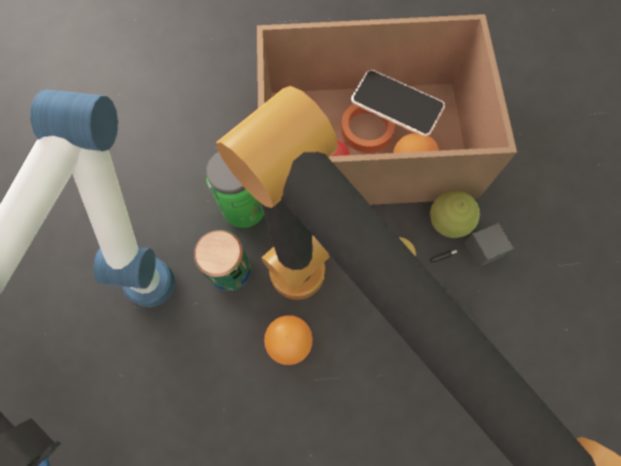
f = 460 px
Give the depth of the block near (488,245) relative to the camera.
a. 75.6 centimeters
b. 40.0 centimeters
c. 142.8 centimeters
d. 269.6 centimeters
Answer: a. 75.6 centimeters
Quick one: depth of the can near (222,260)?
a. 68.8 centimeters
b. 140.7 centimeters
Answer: a. 68.8 centimeters
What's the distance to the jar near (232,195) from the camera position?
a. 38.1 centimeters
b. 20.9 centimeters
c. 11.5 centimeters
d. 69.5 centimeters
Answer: d. 69.5 centimeters
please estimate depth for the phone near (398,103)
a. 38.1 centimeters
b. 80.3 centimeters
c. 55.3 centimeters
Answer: b. 80.3 centimeters
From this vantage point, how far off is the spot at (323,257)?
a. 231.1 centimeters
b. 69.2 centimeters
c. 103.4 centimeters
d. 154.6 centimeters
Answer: b. 69.2 centimeters
